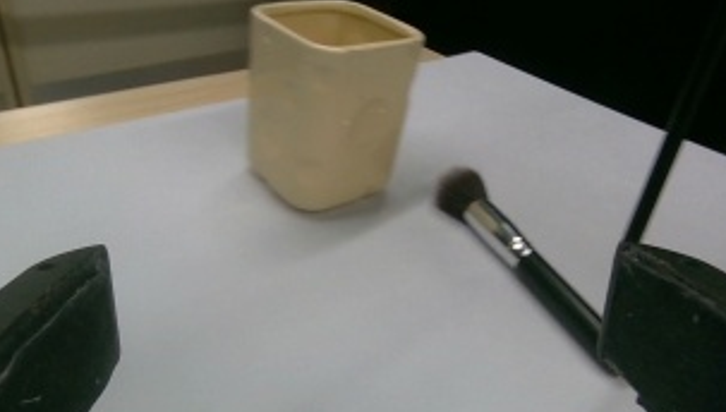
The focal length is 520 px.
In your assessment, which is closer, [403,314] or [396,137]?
[403,314]

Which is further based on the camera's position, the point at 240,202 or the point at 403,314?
the point at 240,202

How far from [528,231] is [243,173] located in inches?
7.68

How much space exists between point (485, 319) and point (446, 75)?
0.352m

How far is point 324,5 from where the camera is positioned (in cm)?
33.5

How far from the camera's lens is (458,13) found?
1159 mm

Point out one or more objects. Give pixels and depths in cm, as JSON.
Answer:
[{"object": "cup", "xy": [331, 97], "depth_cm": 27.9}]

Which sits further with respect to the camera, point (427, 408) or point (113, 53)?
point (113, 53)

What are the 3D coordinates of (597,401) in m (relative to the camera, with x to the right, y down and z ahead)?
(0.109, 0.091, 0.250)

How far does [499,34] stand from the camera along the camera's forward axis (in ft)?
3.591

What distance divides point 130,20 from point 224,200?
1330 mm

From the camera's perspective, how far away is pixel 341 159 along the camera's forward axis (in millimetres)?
306

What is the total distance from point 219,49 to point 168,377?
5.256 ft

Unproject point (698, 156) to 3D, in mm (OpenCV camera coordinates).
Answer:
(296, -43, 497)

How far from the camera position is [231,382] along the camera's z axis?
220 millimetres

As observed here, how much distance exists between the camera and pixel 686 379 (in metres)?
0.079

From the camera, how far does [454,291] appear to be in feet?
0.966

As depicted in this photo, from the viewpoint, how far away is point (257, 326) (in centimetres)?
24.8
